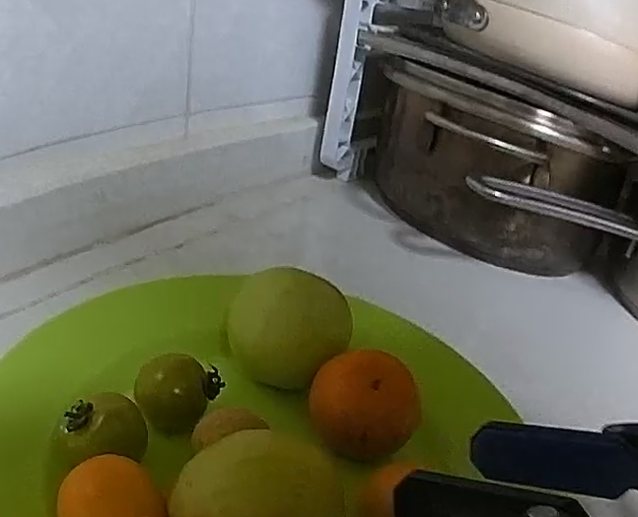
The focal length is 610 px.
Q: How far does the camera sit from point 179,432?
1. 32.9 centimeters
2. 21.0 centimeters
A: 2
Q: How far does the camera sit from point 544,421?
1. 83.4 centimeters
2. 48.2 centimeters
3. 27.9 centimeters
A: 3
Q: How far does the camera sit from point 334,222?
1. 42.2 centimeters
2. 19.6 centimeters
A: 1
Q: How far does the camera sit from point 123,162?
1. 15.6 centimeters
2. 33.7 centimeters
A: 2
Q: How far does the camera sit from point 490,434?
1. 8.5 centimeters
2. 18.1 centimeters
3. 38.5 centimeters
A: 2
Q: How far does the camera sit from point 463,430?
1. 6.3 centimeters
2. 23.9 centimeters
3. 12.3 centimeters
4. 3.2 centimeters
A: 2
